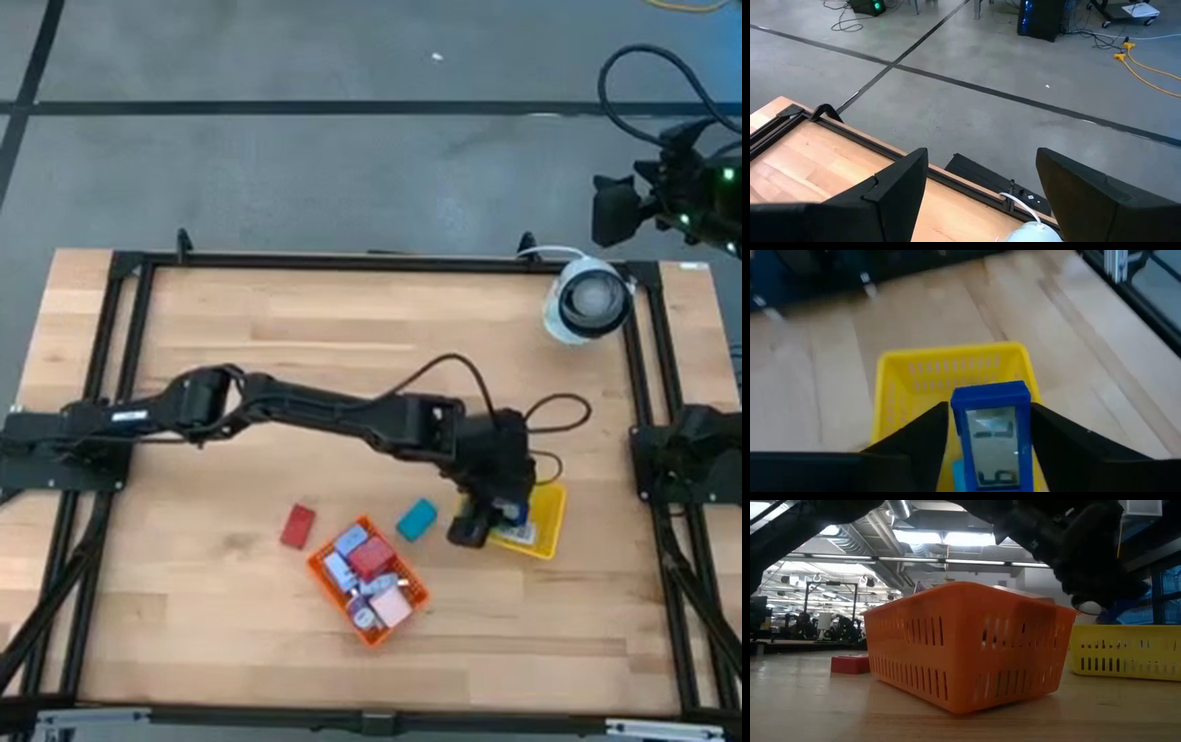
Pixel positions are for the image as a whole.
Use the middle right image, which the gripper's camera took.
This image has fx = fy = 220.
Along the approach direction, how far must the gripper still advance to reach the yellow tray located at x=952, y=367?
The yellow tray located at x=952, y=367 lies ahead of the gripper tips, along the gripper axis, by 7.4 cm.
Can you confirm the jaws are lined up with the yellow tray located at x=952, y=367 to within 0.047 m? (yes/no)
yes
